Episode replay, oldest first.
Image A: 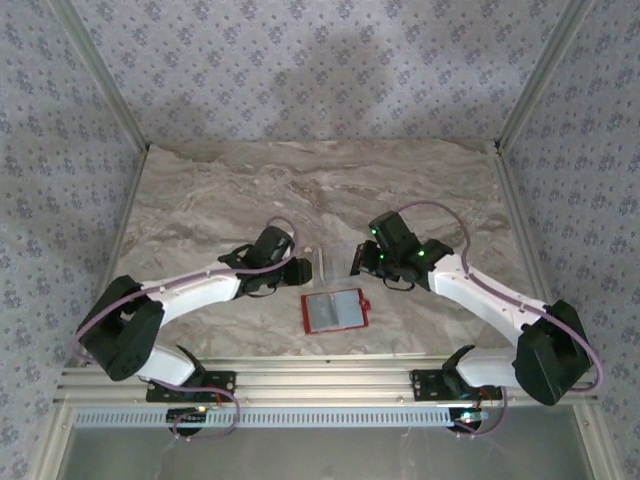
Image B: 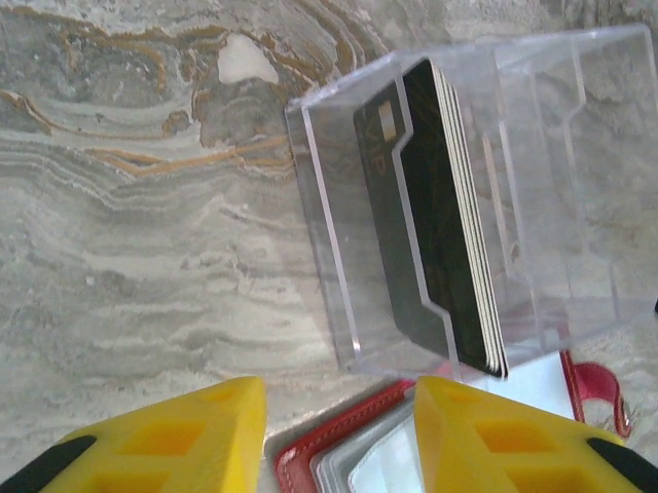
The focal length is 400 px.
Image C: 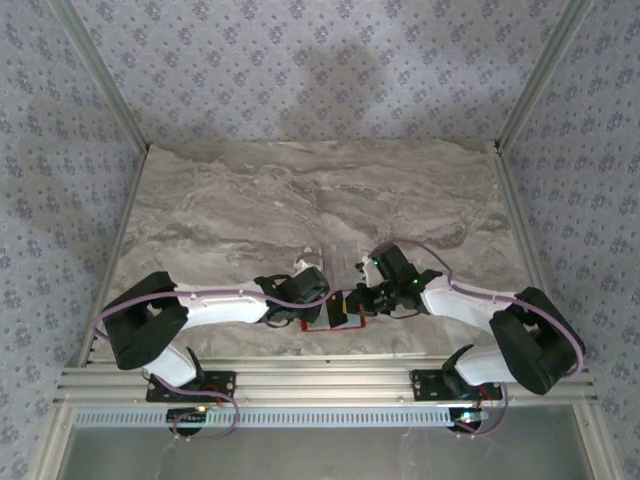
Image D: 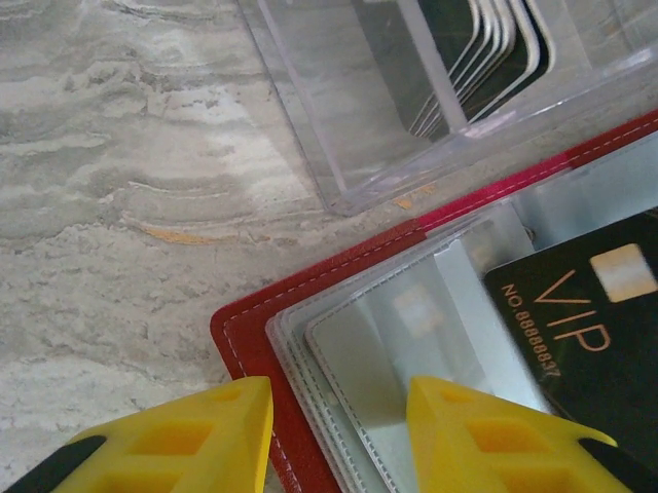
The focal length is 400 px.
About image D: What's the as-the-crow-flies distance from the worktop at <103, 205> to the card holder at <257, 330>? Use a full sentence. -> As the crow flies, the worktop at <103, 205> to the card holder at <257, 330> is 4.9 centimetres.
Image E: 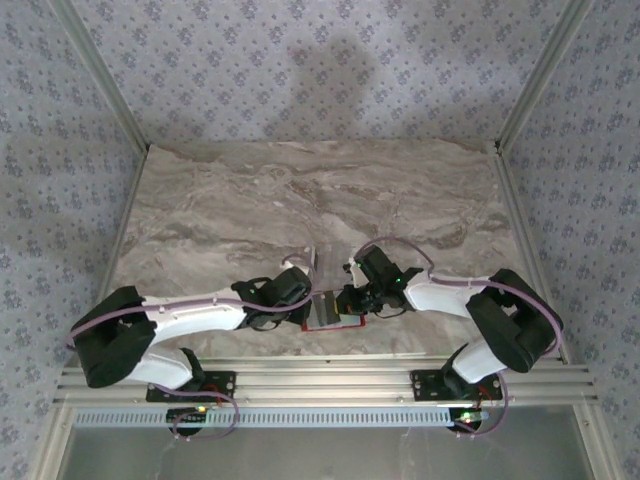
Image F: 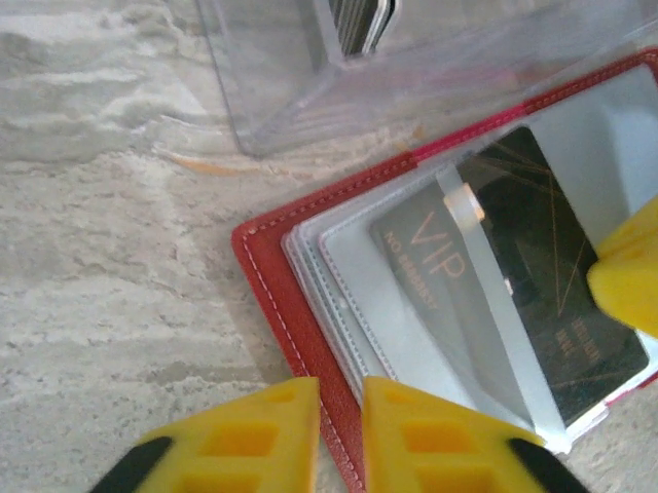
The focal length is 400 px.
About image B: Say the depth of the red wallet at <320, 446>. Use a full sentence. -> Seen from the camera, the red wallet at <320, 446> lies at a depth of 15.1 centimetres.
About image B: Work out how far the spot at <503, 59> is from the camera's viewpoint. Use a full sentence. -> The distance between the lens and the spot at <503, 59> is 20.0 centimetres.
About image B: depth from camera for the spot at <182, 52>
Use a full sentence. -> Along the camera's viewing axis, the spot at <182, 52> is 13.4 centimetres out.
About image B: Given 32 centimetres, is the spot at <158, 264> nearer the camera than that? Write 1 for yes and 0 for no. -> 1
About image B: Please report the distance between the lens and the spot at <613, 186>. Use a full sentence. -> The estimated depth of the spot at <613, 186> from the camera is 23.9 centimetres.
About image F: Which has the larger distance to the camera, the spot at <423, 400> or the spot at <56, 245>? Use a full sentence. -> Given the spot at <423, 400> and the spot at <56, 245>, the farther one from the lens is the spot at <56, 245>.
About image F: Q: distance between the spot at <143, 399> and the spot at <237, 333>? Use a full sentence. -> The distance of the spot at <143, 399> from the spot at <237, 333> is about 3.0 centimetres.
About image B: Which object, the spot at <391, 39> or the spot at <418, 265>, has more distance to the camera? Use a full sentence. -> When the spot at <391, 39> and the spot at <418, 265> are compared by camera distance, the farther is the spot at <391, 39>.
